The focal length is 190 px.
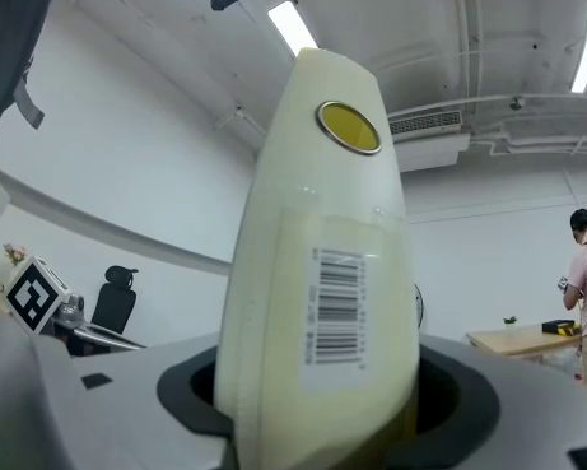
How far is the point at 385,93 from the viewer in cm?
180.6

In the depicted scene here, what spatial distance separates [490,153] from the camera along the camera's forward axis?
1.497 metres

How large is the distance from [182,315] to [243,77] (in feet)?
8.648

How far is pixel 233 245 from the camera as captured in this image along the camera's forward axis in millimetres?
2326

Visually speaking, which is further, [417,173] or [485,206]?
[417,173]

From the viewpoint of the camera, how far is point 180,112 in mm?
1760

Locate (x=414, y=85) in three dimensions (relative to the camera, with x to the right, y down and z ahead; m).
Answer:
(1.334, -1.739, 1.605)

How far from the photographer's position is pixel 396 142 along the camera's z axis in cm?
195.7

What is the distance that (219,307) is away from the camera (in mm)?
2187

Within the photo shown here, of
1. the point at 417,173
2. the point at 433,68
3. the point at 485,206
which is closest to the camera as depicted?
the point at 433,68

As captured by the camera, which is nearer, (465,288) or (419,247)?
(465,288)

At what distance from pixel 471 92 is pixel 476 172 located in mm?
1072

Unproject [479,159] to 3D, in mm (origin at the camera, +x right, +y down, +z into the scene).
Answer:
(2568, -1077, 1853)

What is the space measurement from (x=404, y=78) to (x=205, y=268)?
10.177 feet

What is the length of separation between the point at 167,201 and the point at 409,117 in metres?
2.642

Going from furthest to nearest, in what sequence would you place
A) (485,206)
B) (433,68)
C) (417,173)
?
1. (417,173)
2. (485,206)
3. (433,68)

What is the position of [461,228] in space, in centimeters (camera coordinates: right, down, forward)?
(204.6, -7.6, 183.1)

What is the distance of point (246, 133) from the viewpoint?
2377 millimetres

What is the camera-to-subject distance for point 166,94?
1602 millimetres

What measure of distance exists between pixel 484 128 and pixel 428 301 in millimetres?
2209

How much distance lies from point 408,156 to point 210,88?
95.79 inches

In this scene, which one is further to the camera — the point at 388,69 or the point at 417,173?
the point at 417,173

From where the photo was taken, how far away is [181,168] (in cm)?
180.6
